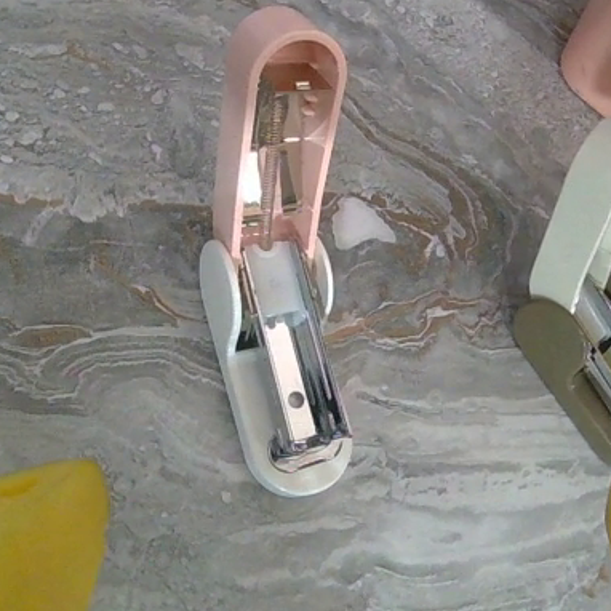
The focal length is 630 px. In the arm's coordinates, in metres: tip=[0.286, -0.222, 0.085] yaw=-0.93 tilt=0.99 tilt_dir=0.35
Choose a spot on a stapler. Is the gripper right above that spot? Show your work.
Stapler: at (264, 266)
Spot straight below the gripper: (239, 530)
Gap right in the picture ≈ -0.004 m
Gap up in the picture ≈ 0.059 m
Picture right, in the arm's axes = (cos(yaw), sin(yaw)) = (cos(-0.93), sin(-0.93)) = (0.598, -0.802)
Picture up, in the arm's axes = (-sin(yaw), cos(yaw)) = (0.802, 0.598)
Move = gap right × picture right + gap up × picture up = -0.004 × (0.598, -0.802) + 0.059 × (0.802, 0.598) = (0.045, 0.038) m
New position = tip + move = (0.286, -0.222) + (0.045, 0.038) = (0.331, -0.184) m
Distance to move = √(0.045² + 0.038²) = 0.059 m
Lined up (within 0.02 m)? 0.059 ≥ 0.02, so no
